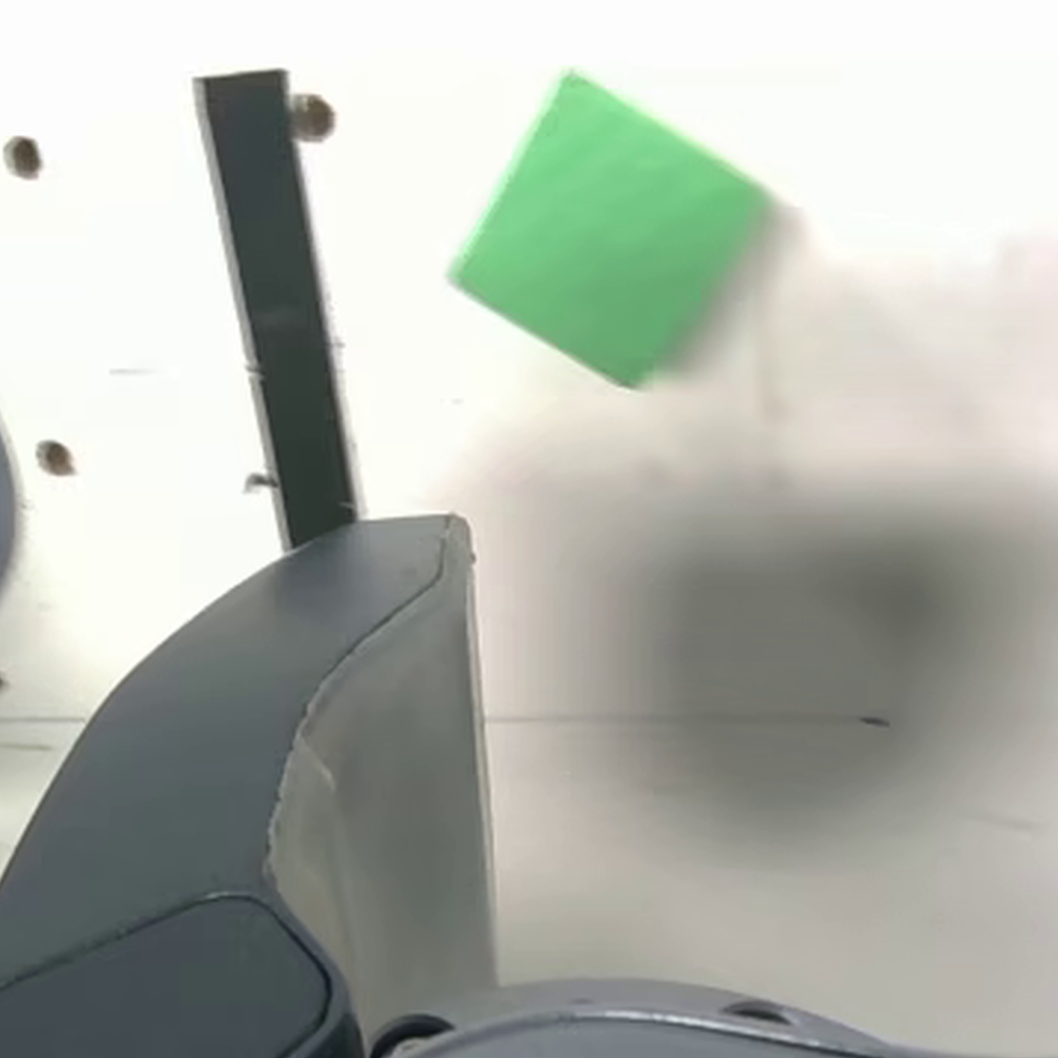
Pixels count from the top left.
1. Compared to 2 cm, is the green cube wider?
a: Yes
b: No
a
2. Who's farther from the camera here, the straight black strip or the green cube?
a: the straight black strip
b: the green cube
a
